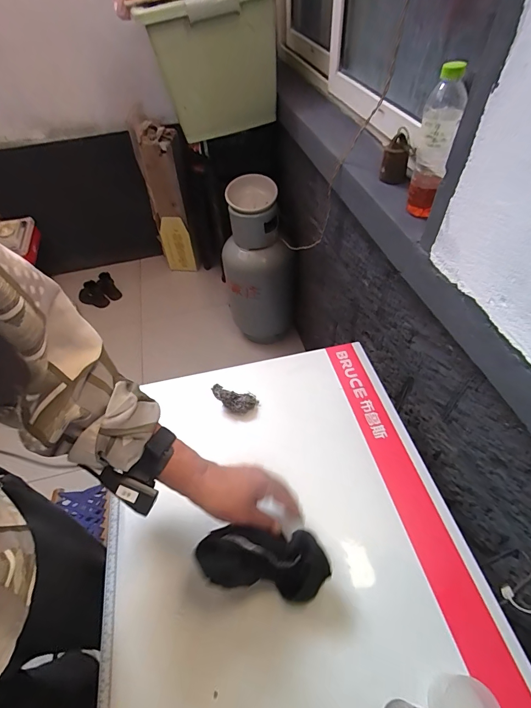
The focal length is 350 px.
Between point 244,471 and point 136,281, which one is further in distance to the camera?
point 136,281

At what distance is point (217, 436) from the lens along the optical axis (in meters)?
0.665

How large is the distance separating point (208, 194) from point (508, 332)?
1.735m

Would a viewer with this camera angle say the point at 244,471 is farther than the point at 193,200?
No

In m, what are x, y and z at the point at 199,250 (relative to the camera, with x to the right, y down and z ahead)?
(-0.407, -0.636, 2.183)

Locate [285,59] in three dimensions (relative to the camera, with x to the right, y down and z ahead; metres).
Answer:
(0.084, -1.223, 1.481)

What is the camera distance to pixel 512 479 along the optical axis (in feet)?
1.836

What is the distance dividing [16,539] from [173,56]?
1.316m

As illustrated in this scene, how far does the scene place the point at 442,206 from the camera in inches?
22.11

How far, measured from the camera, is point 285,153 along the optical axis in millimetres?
1390

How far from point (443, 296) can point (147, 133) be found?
1.868 m

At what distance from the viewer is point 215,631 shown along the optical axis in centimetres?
47.5

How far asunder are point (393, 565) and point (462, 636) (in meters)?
0.106

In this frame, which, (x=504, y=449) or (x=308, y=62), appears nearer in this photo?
(x=504, y=449)

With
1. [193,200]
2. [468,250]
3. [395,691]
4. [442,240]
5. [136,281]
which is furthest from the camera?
[136,281]

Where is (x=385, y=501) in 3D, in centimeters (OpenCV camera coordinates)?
(19.4, 24.0, 57.4)

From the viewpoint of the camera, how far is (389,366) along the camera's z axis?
904 mm

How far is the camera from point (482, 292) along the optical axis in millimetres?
512

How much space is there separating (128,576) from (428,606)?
1.403 feet

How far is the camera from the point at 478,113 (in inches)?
18.28

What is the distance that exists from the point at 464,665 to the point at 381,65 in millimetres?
1103

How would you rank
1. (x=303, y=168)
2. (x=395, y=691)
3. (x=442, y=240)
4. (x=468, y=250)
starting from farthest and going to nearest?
(x=303, y=168), (x=442, y=240), (x=468, y=250), (x=395, y=691)

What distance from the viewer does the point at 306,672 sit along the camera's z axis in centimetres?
44.1
